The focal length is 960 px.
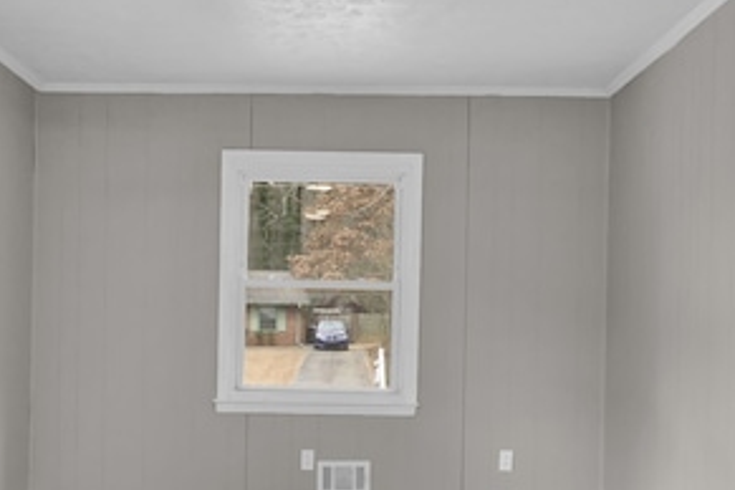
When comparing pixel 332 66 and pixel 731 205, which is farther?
pixel 332 66

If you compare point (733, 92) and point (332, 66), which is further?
point (332, 66)

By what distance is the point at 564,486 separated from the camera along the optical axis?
5.58 m

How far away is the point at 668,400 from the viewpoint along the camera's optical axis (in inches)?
180

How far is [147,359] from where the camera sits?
5.56 metres

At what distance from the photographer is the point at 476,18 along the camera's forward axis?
14.8ft

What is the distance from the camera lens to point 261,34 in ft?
15.4

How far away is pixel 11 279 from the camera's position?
5.19 metres

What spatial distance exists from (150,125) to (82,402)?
1.68 m

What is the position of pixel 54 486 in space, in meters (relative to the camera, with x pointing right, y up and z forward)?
(-1.85, -1.42, 5.46)

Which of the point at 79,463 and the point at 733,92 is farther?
the point at 79,463

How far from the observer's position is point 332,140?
18.7 ft

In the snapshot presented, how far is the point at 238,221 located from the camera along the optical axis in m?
5.66

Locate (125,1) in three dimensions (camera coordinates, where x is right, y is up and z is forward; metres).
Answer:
(-1.06, 1.05, 4.26)

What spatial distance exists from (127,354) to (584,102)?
3063 millimetres

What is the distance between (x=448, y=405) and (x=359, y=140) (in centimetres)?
164

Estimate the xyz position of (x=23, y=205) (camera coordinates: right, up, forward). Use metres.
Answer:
(-1.96, 0.22, 5.43)

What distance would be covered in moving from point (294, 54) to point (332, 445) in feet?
7.30

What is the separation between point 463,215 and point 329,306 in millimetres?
951

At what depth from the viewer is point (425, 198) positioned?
5704 millimetres

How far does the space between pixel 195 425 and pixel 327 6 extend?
257cm
